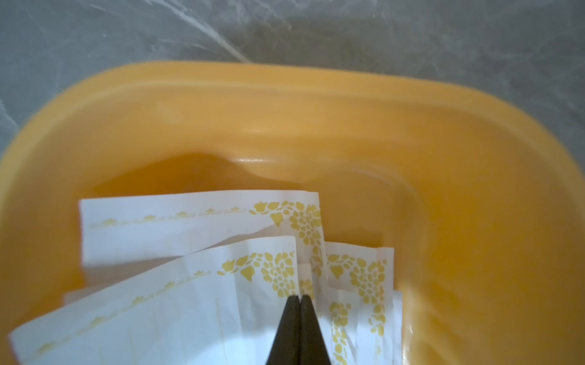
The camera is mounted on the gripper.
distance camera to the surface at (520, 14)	12.4 cm
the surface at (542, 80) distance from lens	12.3 cm
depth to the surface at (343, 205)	11.7 cm
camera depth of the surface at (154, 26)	12.6 cm
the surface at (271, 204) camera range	11.2 cm
